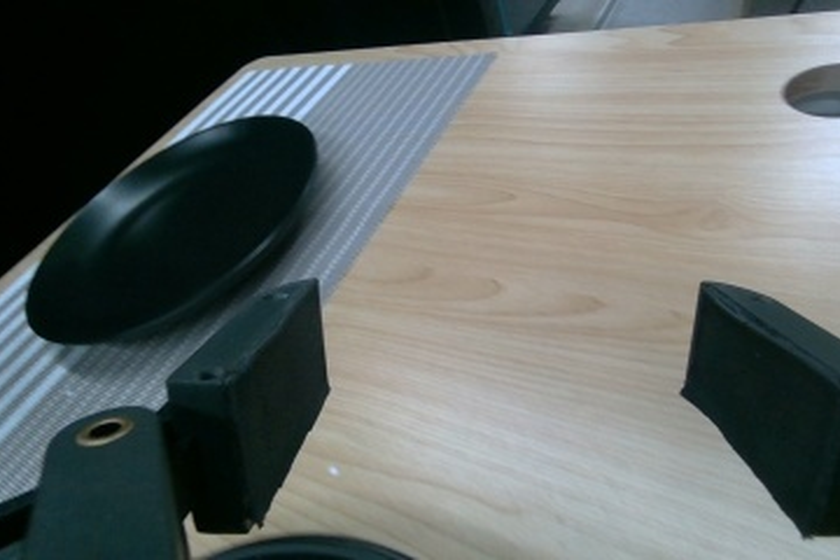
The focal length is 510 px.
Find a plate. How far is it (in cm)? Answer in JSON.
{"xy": [190, 218], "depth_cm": 37.3}
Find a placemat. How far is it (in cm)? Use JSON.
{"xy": [374, 108], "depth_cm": 40.9}
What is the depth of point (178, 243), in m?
0.359
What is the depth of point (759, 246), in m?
0.220
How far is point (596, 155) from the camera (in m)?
0.292
